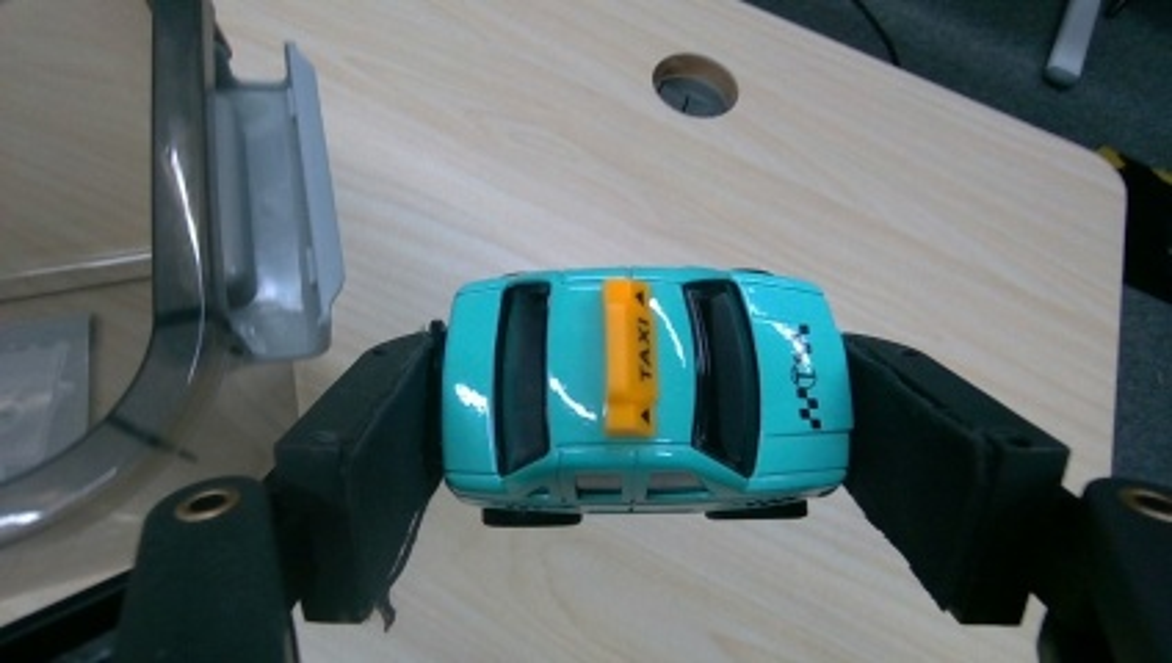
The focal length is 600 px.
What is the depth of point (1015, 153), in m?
0.35
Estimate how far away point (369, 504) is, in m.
0.07
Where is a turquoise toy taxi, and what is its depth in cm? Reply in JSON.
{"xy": [642, 385], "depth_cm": 8.0}
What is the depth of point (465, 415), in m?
0.08
